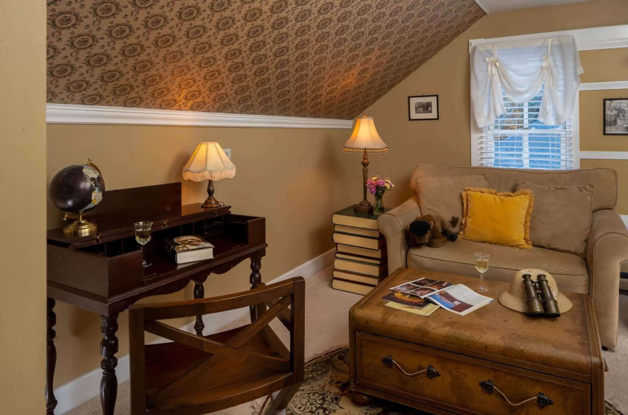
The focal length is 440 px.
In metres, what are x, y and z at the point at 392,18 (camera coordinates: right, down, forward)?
(0.52, -1.24, 2.90)

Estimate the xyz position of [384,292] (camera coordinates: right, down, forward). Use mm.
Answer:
(355, 426, 2219)

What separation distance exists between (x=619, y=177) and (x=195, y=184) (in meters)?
3.16

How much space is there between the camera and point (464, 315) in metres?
1.92

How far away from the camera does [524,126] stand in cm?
370

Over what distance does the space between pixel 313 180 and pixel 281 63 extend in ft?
4.51

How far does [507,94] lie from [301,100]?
1.76m

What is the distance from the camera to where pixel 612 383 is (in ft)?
7.07

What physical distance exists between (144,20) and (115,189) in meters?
0.82

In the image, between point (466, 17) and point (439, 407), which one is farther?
point (466, 17)

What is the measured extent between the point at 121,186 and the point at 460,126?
9.62 feet

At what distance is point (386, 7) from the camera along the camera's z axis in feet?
8.95

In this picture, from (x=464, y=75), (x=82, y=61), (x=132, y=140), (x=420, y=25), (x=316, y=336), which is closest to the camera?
(x=82, y=61)

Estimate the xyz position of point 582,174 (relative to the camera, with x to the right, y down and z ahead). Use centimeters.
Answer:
(189, -23, 311)

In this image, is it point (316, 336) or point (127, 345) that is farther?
point (316, 336)

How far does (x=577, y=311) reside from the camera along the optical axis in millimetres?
1954

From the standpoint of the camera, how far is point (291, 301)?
1337mm

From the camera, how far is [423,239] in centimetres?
292

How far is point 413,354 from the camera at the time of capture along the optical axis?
1.85 m

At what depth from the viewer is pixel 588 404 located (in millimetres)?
1562

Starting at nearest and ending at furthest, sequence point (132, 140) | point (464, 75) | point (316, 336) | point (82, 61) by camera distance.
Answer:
point (82, 61), point (132, 140), point (316, 336), point (464, 75)

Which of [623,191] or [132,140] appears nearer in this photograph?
[132,140]

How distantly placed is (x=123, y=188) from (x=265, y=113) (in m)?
1.24
